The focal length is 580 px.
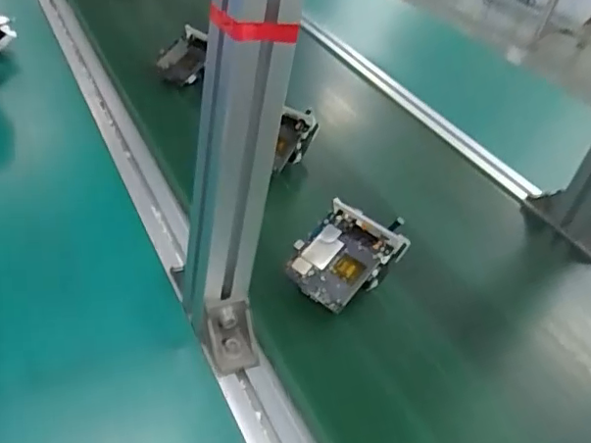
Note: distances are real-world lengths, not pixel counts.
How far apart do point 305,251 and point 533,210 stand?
0.320 metres

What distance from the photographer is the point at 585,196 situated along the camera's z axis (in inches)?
25.75

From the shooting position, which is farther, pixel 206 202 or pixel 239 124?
pixel 206 202

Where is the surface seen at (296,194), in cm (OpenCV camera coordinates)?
(0.0, -3.1, 67.3)

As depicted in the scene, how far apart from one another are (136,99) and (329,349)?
0.504m

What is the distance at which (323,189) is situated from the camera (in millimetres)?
713

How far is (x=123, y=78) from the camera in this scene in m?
0.835

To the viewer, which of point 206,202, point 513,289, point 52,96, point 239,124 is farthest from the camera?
point 52,96

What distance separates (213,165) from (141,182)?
0.272 m

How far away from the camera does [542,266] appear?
0.667 m

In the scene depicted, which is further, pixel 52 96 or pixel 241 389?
pixel 52 96

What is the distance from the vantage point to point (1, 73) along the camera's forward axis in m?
0.733

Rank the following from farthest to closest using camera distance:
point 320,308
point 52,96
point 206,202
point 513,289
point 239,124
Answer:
1. point 52,96
2. point 513,289
3. point 320,308
4. point 206,202
5. point 239,124

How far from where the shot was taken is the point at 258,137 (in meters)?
0.370

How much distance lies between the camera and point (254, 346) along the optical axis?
454 mm

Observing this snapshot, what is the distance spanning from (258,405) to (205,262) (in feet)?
0.378

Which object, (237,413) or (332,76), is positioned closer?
(237,413)

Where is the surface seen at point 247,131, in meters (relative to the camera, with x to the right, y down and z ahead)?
(-0.031, -0.058, 0.369)

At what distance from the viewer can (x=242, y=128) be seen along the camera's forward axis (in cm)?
36.7

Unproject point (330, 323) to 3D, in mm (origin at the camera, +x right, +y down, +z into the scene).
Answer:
(30, 89, 508)

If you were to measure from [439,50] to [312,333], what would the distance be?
3.861 ft

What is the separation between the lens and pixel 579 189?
657 millimetres

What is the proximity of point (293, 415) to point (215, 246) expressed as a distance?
137 millimetres
